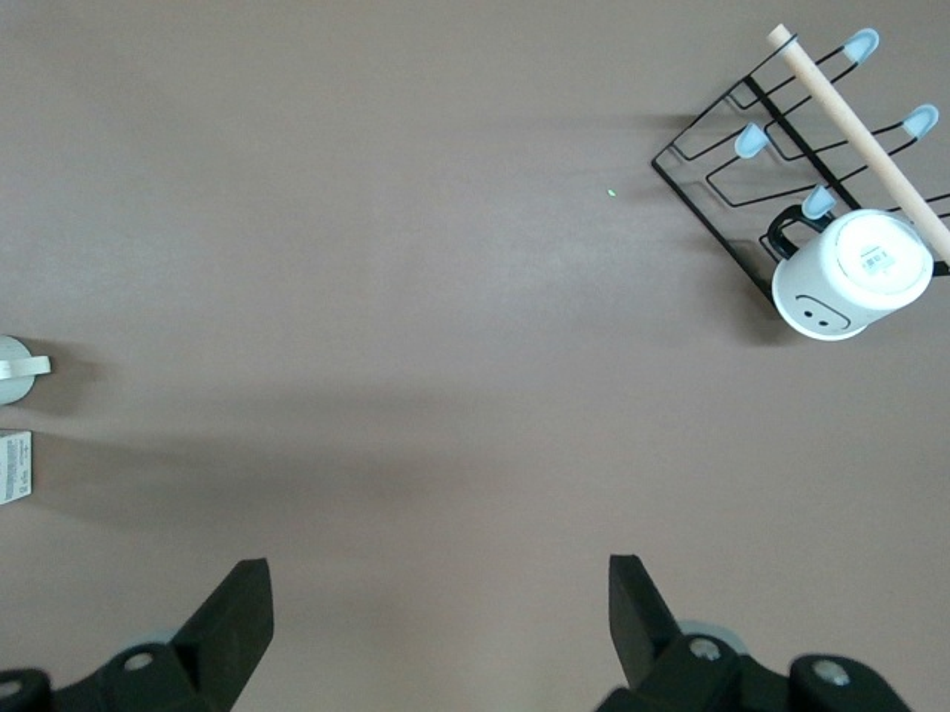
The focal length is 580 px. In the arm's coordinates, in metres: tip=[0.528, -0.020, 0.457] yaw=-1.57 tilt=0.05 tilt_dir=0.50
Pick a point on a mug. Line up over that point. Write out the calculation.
Mug: pixel (866, 266)
Spot straight below the gripper: (475, 382)
Offset right in the picture ≈ 0.313 m
Offset up in the picture ≈ 0.107 m
Picture right, in the arm's axes = (cos(yaw), sin(yaw)) = (cos(-1.57), sin(-1.57)) = (0.001, -1.000)
Picture up, in the arm's axes = (-sin(yaw), cos(yaw)) = (1.000, 0.001)
Move = offset right × picture right + offset up × picture up = 0.313 × (0.001, -1.000) + 0.107 × (1.000, 0.001) = (0.107, -0.313) m
Goal = tip + move = (0.528, -0.020) + (0.107, -0.313) = (0.635, -0.333) m
Distance to move = √(0.107² + (-0.313)²) = 0.331 m
Already lined up (within 0.02 m)? 0.331 ≥ 0.02, so no
